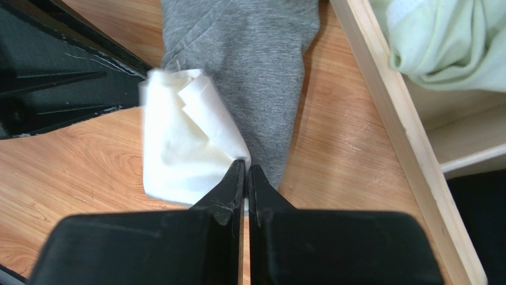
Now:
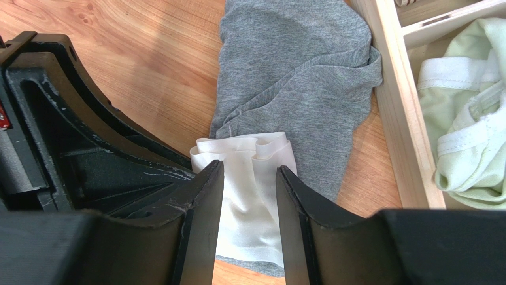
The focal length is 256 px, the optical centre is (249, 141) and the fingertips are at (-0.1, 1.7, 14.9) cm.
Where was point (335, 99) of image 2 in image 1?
[282, 18]
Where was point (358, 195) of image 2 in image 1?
[333, 121]
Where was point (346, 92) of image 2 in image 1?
[287, 1]
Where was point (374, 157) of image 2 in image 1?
[344, 75]
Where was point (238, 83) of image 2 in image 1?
[179, 11]
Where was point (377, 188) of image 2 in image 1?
[353, 109]
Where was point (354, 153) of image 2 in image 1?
[319, 75]
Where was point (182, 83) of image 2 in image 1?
[136, 42]
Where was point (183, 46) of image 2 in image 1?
[129, 3]
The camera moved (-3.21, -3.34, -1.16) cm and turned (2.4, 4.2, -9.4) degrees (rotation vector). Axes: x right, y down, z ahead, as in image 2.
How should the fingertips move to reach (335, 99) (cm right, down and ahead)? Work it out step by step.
In image 1: (282, 18)
Lens distortion: small
With the camera's turn undone = (282, 18) rotated by (-2.4, -4.2, 9.4) degrees = (281, 37)
Shift in y = 37 - 99 = -62 px
Pixels from centre = 37 - 141 = -104 px
Depth = (focal length * move down - pixels from centre * move ahead) / shift = (256 * (-3.34) - (-104) * (-1.16)) / (-62) = (-855.04 - 120.64) / (-62) = -975.68 / (-62) = 15.7 cm
Right of the camera = (x - centre x) * depth / focal length = (335 - 249) * 15.7 / 256 = 5.3 cm
Down from the camera = (y - centre y) * depth / focal length = (99 - 141) * 15.7 / 256 = -2.6 cm
Offset = (right, down, depth) - fingertips = (5.3, -2.6, 15.7) - (-0.1, 1.7, 14.9) = (5.4, -4.3, 0.8) cm
If I closed now, would that point be between the fingertips? no
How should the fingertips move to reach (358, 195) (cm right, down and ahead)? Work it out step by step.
In image 1: (333, 121)
Lens distortion: small
With the camera's turn undone = (333, 121) rotated by (-2.4, -4.2, 9.4) degrees = (314, 144)
Shift in y = 144 - 195 = -51 px
Pixels from centre = 144 - 141 = 3 px
Depth = (focal length * move down - pixels from centre * move ahead) / shift = (256 * (-3.34) - 3 * (-1.16)) / (-51) = (-855.04 - (-3.48)) / (-51) = -851.56 / (-51) = 16.7 cm
Right of the camera = (x - centre x) * depth / focal length = (358 - 249) * 16.7 / 256 = 7.1 cm
Down from the camera = (y - centre y) * depth / focal length = (195 - 141) * 16.7 / 256 = 3.5 cm
Offset = (right, down, depth) - fingertips = (7.1, 3.5, 16.7) - (-0.1, 1.7, 14.9) = (7.2, 1.8, 1.8) cm
If I closed now, would that point be between the fingertips? no
